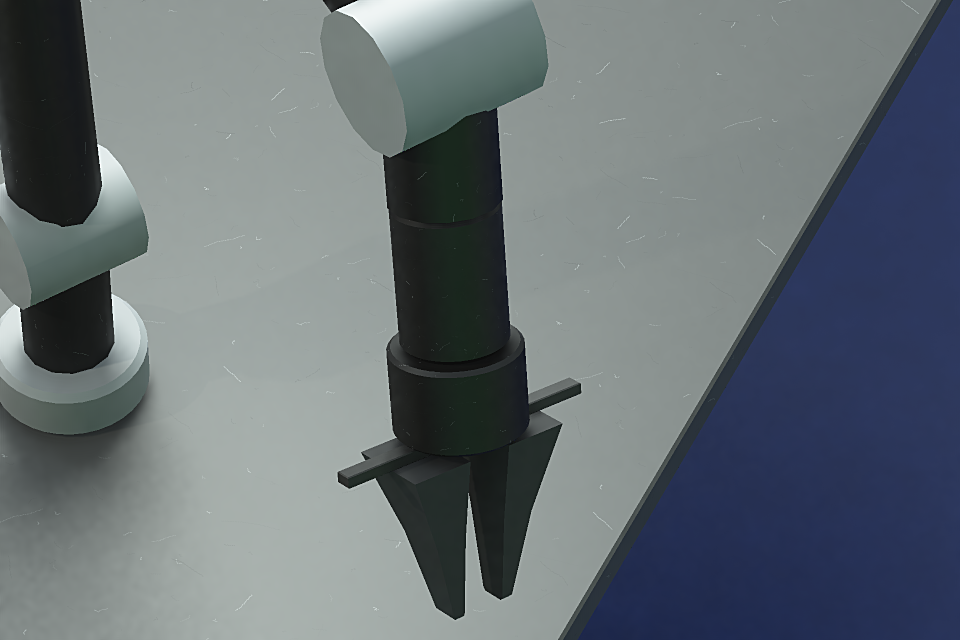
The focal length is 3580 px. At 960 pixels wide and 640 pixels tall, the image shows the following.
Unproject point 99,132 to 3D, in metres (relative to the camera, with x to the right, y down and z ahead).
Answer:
(-0.234, -0.115, 2.199)

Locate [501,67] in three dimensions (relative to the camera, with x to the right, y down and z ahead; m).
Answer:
(0.009, -0.108, 1.539)

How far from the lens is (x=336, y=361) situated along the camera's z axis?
2.08 meters

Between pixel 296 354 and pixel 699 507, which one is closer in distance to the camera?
pixel 296 354

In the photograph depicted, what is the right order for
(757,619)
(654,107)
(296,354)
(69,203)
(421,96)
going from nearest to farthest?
(421,96)
(69,203)
(296,354)
(654,107)
(757,619)

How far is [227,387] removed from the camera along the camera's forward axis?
206.5 centimetres

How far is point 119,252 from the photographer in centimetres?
196.0

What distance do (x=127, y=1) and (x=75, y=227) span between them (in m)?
0.37

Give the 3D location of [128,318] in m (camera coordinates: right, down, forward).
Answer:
(-0.201, -0.001, 2.052)

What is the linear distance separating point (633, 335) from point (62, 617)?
0.38 meters

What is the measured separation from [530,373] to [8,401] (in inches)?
11.85

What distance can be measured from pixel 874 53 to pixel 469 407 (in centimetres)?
74.2

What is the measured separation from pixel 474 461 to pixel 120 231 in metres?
0.37

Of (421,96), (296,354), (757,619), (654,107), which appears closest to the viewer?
(421,96)

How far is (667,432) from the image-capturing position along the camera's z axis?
2.05m

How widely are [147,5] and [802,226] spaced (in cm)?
44.5

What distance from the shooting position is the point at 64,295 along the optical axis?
197.4 centimetres

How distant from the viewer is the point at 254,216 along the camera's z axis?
2.16 metres

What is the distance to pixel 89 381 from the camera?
201.9cm

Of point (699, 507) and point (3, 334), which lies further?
point (699, 507)

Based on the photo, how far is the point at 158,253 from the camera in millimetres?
2134

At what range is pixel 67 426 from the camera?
2.03 metres
